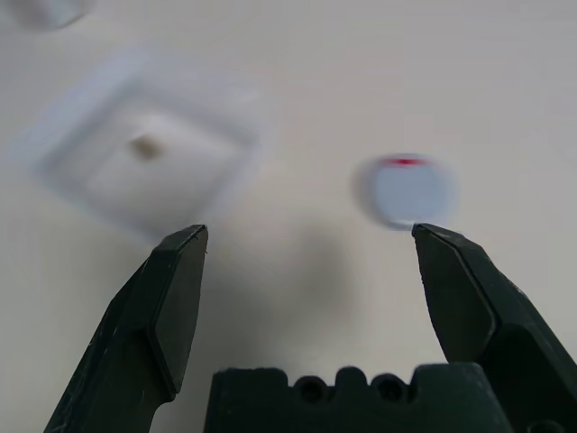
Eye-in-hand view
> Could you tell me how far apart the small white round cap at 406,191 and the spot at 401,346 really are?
8.8 cm
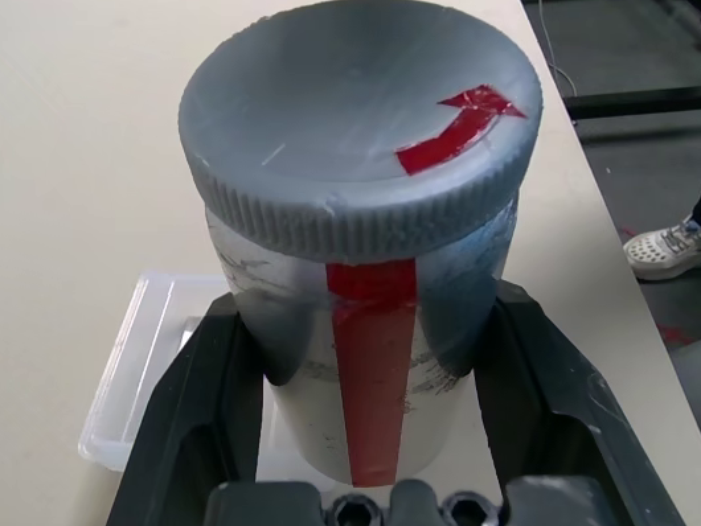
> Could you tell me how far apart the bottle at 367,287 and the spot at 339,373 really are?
2.4 cm
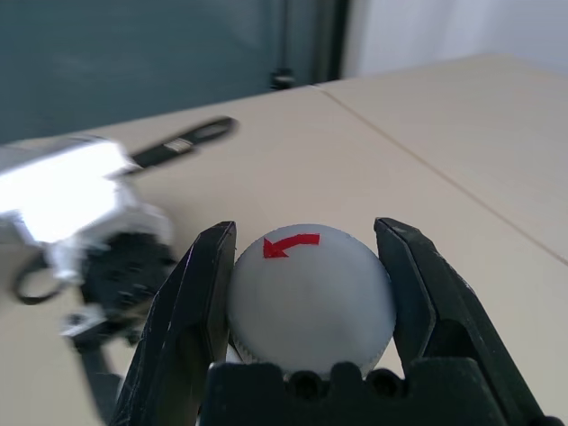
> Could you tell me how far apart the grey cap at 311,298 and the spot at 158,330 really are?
4.0 cm
